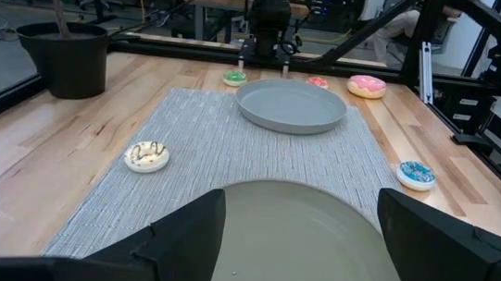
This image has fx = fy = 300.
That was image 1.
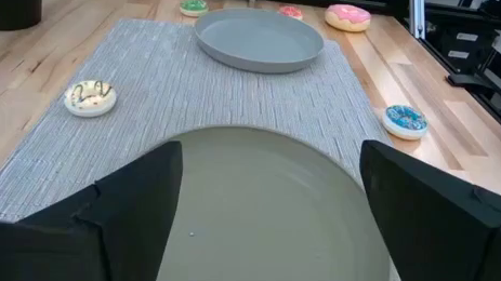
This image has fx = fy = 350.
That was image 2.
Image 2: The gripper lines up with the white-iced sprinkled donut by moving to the left.
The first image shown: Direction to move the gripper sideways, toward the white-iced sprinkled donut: left.
